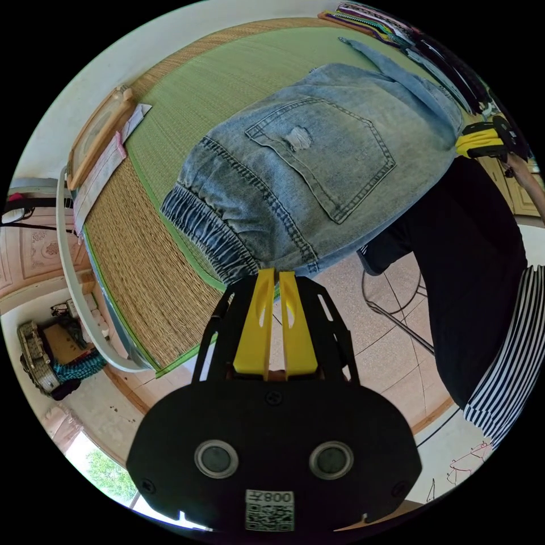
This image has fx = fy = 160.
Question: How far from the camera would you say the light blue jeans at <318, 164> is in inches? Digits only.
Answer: 6.6

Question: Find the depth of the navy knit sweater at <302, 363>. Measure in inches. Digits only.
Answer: Not in this picture.

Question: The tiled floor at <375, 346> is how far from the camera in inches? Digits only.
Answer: 33.7

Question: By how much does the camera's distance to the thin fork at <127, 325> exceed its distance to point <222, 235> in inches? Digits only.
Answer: Not in view.

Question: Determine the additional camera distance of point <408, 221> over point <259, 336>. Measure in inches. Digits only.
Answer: 7.2

